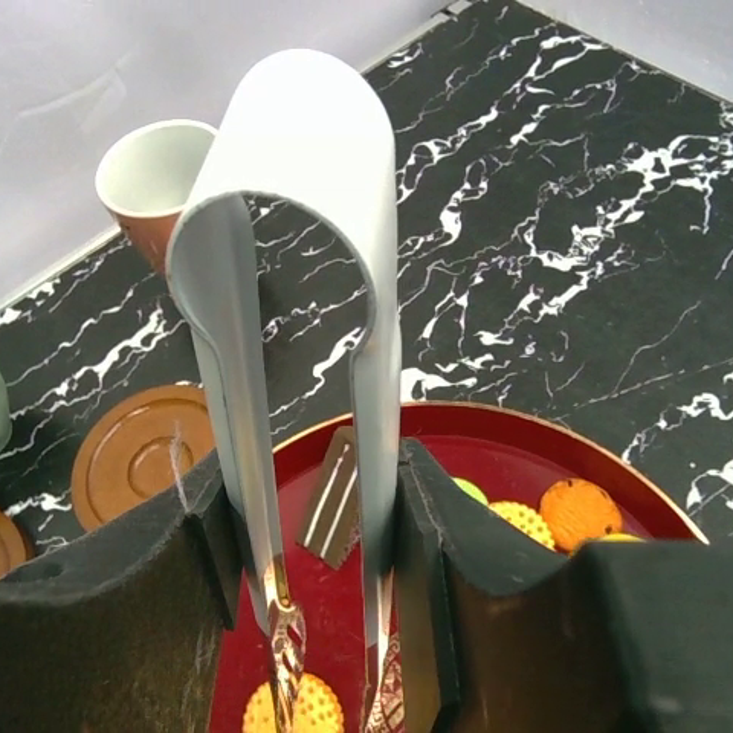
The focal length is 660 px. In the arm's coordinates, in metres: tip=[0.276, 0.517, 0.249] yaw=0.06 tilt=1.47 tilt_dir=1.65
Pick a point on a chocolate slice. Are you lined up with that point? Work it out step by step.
Chocolate slice: pixel (327, 533)
Where the gripper would land if lowered straight down: (402, 653)
Gap right in the image ~ -0.036 m
Gap up in the image ~ 0.057 m
Image right, in the arm's axes = (cos(yaw), sin(yaw)) = (cos(0.06), sin(0.06)) = (0.998, 0.060)
Image up, in the arm's axes = (-sin(yaw), cos(yaw)) = (-0.060, 0.998)
Move = gap right * image right + gap up * image up = -0.036 * (0.998, 0.060) + 0.057 * (-0.060, 0.998) = (-0.039, 0.055) m
Target = tip + move = (0.276, 0.517) + (-0.039, 0.055) = (0.237, 0.572) m
Distance to move = sqrt((-0.039)**2 + 0.055**2) = 0.067 m
Lined up (within 0.02 m)? 0.067 >= 0.02, so no
